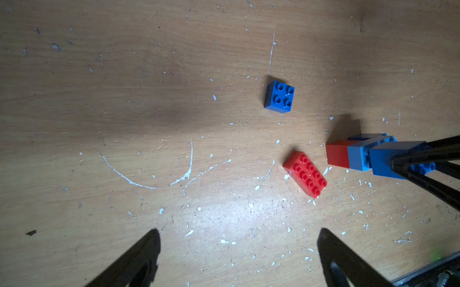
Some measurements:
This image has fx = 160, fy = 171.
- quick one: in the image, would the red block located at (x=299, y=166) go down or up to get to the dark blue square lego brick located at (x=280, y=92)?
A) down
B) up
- B
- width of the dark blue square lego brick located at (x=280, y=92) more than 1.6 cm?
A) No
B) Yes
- B
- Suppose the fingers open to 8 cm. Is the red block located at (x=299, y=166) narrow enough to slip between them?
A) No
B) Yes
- B
